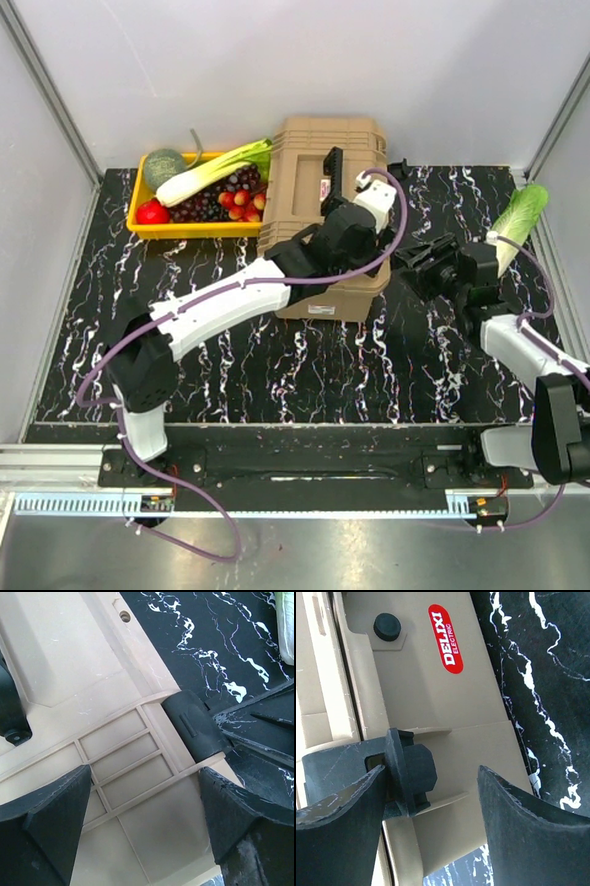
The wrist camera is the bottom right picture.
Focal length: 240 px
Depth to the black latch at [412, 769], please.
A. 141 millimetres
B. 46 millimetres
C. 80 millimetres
A
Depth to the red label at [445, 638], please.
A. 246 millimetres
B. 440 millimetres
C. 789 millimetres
A
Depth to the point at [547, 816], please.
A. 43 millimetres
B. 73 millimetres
B
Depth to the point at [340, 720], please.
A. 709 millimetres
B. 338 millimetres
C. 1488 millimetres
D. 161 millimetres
D
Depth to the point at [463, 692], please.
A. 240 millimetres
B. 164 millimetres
A
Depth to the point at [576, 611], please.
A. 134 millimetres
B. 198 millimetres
B
